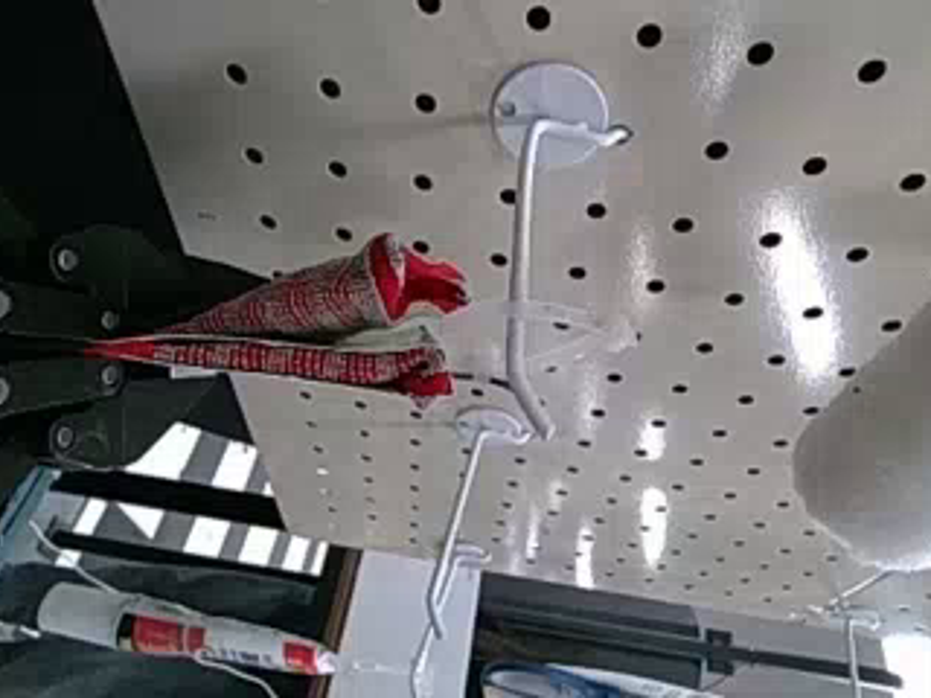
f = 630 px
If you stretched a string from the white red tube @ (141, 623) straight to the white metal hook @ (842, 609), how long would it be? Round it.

roughly 48 cm

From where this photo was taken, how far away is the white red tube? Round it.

roughly 40 cm

